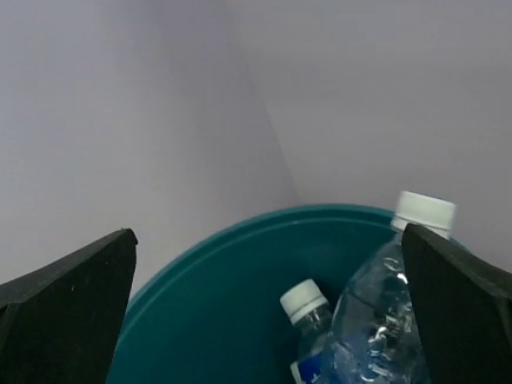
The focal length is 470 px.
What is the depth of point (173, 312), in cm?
31.0
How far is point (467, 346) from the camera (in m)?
0.098
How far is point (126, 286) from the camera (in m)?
0.141
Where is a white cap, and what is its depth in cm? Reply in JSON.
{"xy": [304, 297], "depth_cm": 33.6}
